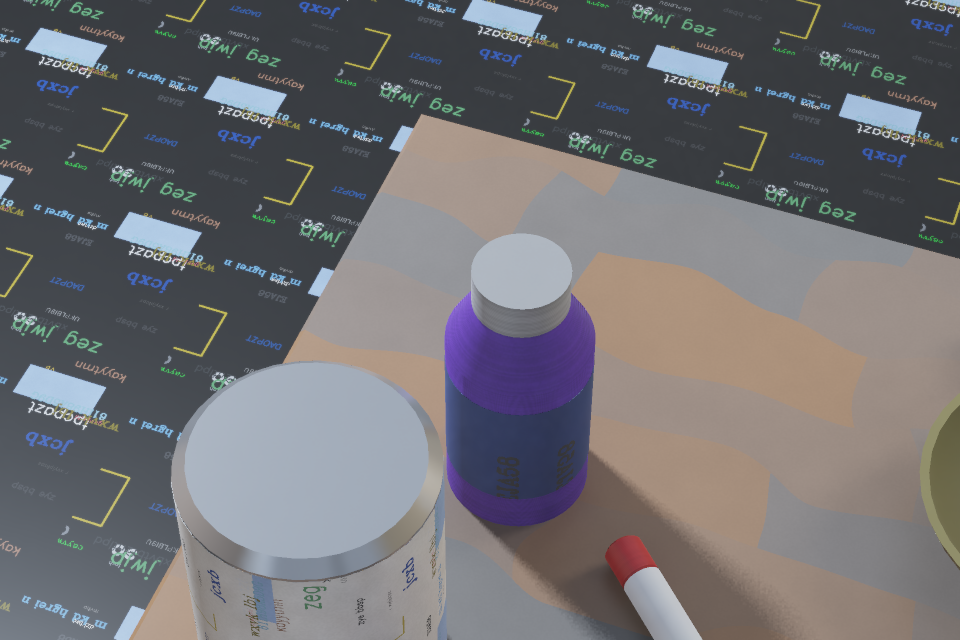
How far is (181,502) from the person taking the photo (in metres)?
0.609

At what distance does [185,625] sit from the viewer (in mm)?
711

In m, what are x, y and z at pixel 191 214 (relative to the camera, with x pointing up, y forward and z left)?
(0.083, 1.785, 0.226)

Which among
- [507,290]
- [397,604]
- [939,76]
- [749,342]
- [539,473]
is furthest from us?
[939,76]

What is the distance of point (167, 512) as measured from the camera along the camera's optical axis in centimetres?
160.1

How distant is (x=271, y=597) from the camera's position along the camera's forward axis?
23.74 inches

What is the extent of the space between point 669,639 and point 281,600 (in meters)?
0.145

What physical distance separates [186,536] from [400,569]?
2.29 inches

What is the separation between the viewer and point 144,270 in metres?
1.748

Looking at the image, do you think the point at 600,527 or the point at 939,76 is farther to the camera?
the point at 939,76

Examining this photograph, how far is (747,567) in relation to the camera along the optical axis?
0.725m

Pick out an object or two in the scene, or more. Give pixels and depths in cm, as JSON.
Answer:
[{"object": "bottle", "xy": [518, 384], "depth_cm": 68.2}]

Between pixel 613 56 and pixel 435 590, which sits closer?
pixel 435 590

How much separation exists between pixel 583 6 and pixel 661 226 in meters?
1.146

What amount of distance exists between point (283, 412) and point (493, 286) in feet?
0.267

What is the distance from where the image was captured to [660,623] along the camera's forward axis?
69.8 centimetres

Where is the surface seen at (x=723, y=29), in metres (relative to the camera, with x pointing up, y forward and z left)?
(0.245, 1.924, -0.206)

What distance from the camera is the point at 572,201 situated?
0.828 metres
